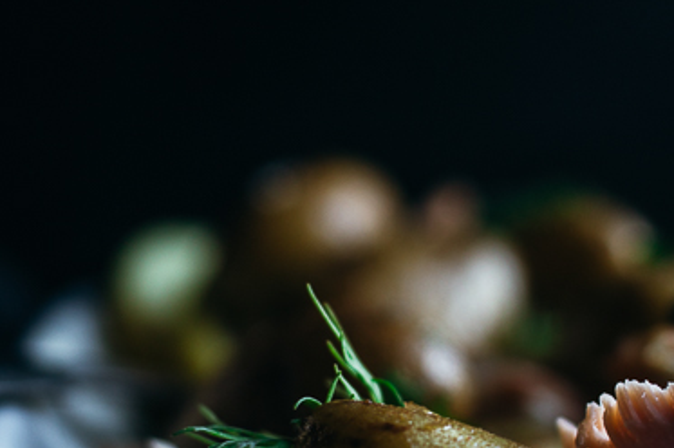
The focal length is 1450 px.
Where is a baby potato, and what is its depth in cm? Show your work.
Location: (443, 288)
Opposite edges: (344, 282), (526, 293)
Span in pixels = √((526 − 344)² + (293 − 282)²) = 182 px
True span ≈ 4.0 cm
Distance = focal length × true span ÷ span in pixels = 1450 × 4.0 ÷ 182 = 31.9 cm
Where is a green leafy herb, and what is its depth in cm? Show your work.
Location: (349, 367)
Opposite edges: (306, 286), (369, 401)
Span in pixels = √((369 − 306)² + (401 − 286)²) = 131 px
True span ≈ 1.7 cm
Distance = focal length × true span ÷ span in pixels = 1450 × 1.7 ÷ 131 = 18.8 cm
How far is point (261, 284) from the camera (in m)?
0.348
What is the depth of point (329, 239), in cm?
35.6
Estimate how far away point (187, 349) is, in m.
0.367
